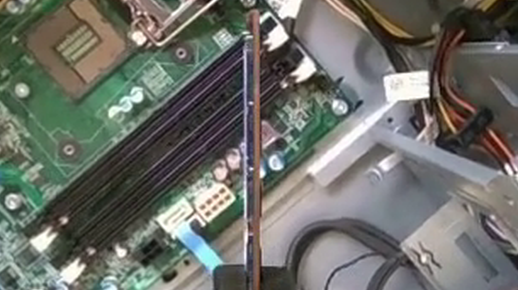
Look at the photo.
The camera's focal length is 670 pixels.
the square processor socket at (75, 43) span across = 4 centimetres.
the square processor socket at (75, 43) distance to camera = 34 centimetres.
